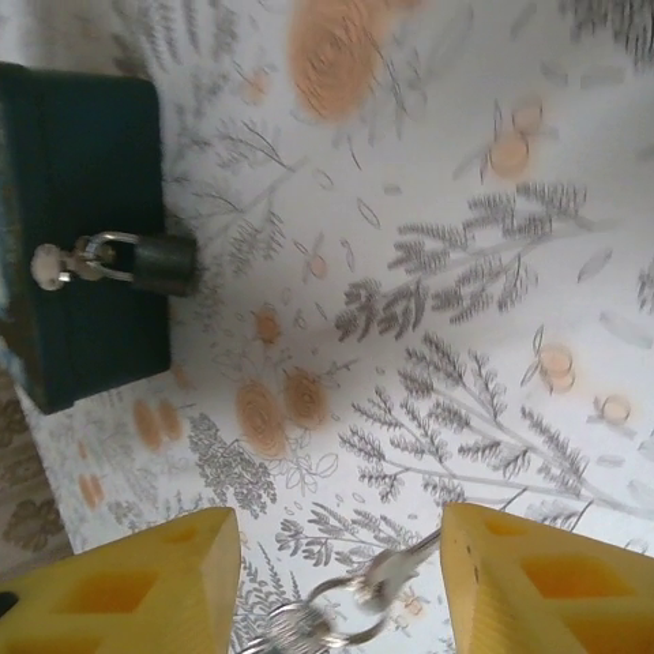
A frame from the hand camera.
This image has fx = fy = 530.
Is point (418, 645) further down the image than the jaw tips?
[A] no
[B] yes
B
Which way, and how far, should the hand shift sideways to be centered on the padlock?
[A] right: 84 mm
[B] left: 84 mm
B
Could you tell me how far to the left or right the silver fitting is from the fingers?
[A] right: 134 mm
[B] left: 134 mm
B
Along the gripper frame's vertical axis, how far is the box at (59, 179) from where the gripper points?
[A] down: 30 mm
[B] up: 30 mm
B
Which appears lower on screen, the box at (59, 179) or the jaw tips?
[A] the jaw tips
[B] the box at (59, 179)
A
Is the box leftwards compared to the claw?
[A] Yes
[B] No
A
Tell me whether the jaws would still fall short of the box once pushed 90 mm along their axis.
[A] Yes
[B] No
A
